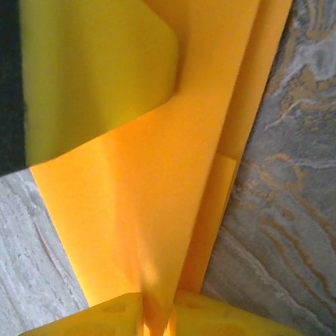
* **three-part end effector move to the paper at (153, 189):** left 1 mm; up 36 mm; forward 7 mm
